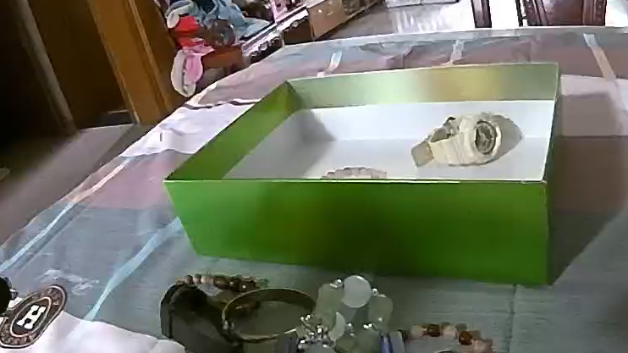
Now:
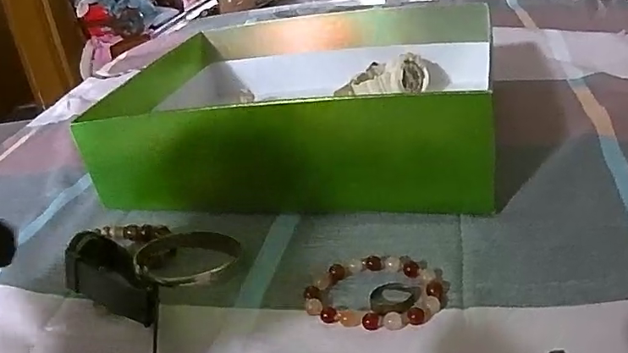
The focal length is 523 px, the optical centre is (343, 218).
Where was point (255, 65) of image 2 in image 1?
[338, 114]
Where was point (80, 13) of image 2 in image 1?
[171, 23]
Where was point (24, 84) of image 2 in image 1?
[115, 88]
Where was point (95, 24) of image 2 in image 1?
[185, 35]
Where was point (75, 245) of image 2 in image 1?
[169, 297]
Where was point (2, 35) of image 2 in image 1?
[93, 42]
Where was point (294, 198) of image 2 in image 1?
[367, 259]
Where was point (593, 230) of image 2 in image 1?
out of view
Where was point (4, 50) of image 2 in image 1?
[95, 57]
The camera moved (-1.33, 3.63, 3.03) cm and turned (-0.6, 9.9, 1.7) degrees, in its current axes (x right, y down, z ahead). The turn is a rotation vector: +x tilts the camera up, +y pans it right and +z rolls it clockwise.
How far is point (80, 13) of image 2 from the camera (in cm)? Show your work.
Same point in image 1: (171, 23)
Lens distortion: too large to triangulate
Depth ≈ 273.6 cm
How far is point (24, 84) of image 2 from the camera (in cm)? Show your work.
Same point in image 1: (115, 88)
Lens distortion: too large to triangulate
Depth ≈ 325.5 cm
